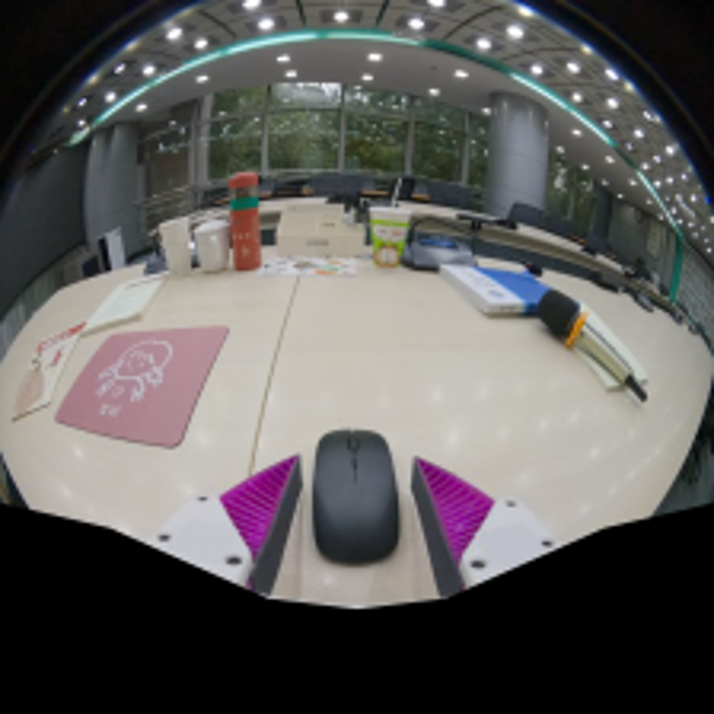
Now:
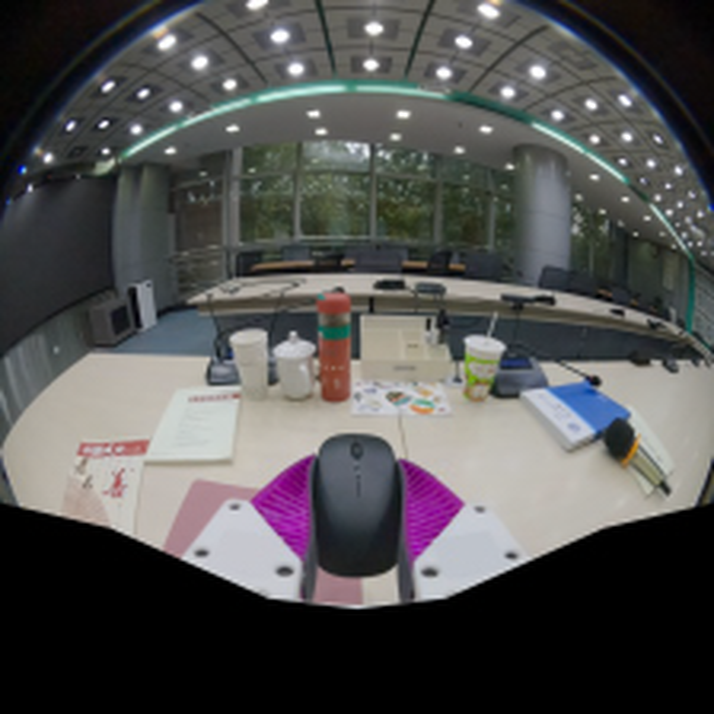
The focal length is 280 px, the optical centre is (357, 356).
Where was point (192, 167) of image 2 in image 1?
[162, 118]
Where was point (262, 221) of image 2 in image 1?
[234, 163]
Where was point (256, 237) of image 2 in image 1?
[225, 177]
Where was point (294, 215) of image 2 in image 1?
[262, 151]
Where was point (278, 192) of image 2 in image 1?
[249, 134]
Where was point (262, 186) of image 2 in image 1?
[233, 129]
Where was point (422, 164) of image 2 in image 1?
[398, 105]
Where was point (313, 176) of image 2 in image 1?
[284, 116]
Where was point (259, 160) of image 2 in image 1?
[232, 107]
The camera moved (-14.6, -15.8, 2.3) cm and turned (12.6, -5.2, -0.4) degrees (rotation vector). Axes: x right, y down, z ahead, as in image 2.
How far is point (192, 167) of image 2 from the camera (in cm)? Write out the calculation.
Same point in image 1: (162, 118)
Lens distortion: too large to triangulate
Estimated depth ≈ 364.9 cm
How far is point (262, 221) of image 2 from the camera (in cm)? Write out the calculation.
Same point in image 1: (234, 163)
Lens distortion: too large to triangulate
Estimated depth ≈ 449.0 cm
